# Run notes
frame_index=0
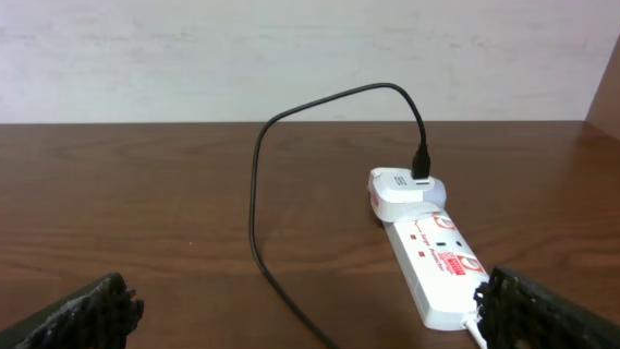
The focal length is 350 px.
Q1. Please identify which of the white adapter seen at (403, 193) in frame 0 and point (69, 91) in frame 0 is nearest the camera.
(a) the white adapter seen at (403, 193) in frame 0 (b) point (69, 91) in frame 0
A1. a

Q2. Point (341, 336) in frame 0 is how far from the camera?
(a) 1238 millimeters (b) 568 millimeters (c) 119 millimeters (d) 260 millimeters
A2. d

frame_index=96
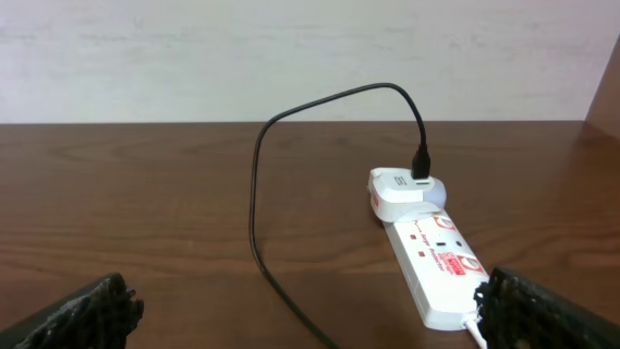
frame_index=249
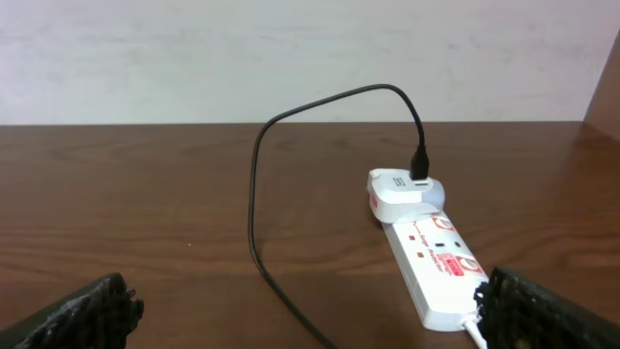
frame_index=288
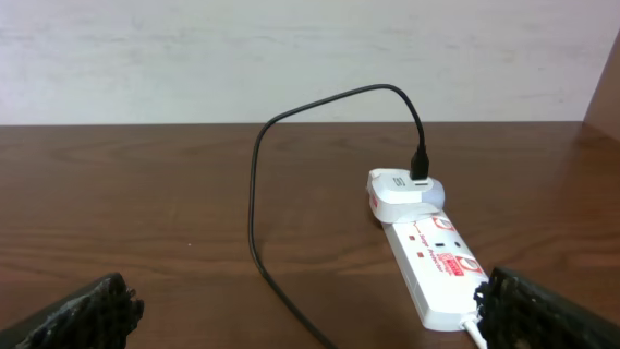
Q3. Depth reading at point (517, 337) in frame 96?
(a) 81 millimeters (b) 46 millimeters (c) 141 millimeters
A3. a

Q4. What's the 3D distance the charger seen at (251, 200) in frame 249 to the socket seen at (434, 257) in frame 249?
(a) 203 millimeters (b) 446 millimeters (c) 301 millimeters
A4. a

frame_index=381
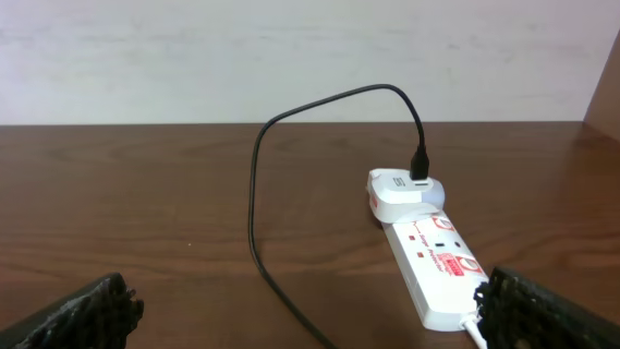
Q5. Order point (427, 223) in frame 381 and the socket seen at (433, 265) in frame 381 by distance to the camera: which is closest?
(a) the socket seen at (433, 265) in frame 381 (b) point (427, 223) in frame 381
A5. a

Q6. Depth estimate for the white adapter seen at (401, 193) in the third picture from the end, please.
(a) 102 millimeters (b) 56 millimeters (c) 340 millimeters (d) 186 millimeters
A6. c

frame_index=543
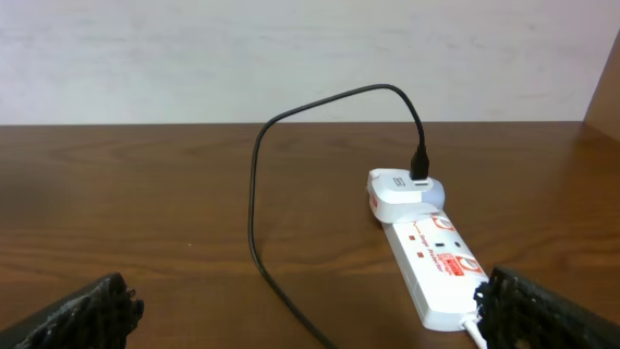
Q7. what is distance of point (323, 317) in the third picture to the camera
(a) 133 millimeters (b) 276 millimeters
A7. b

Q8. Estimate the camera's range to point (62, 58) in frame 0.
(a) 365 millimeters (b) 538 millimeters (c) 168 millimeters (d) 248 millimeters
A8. b

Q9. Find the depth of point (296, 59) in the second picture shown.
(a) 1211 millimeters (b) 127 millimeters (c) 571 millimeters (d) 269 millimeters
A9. c

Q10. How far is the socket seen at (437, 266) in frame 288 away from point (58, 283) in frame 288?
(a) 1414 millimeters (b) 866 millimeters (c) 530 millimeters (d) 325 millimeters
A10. d

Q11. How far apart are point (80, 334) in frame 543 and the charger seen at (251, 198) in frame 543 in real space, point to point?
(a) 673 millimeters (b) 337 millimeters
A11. b

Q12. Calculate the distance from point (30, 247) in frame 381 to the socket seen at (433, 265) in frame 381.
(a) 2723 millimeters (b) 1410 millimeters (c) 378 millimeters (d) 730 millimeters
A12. c

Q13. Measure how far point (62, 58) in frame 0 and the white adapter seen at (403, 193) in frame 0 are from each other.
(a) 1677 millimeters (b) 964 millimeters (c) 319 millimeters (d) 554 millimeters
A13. d

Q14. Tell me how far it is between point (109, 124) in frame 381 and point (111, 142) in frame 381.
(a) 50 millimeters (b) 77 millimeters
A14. b

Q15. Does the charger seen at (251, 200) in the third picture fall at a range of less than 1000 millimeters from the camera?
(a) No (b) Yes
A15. b

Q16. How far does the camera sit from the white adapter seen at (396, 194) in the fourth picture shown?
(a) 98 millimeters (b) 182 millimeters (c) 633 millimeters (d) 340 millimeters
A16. d

